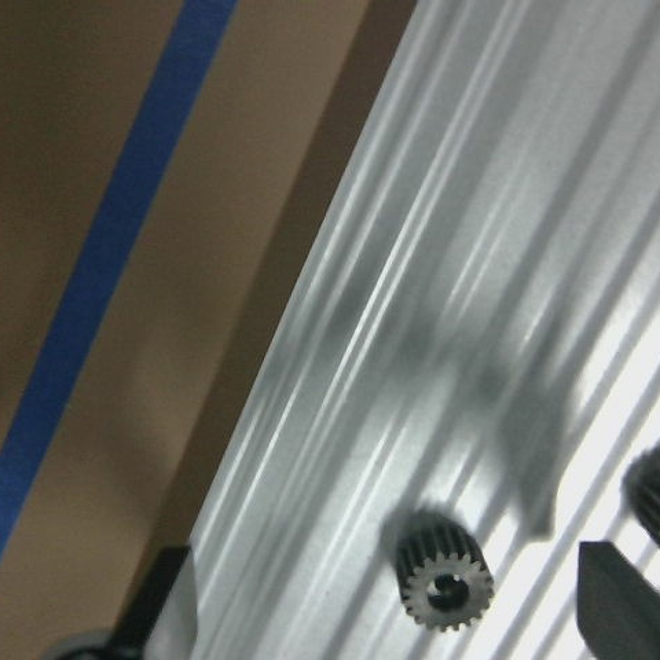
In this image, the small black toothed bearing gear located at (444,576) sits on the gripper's right.
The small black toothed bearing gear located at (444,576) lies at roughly 6 in from the camera.
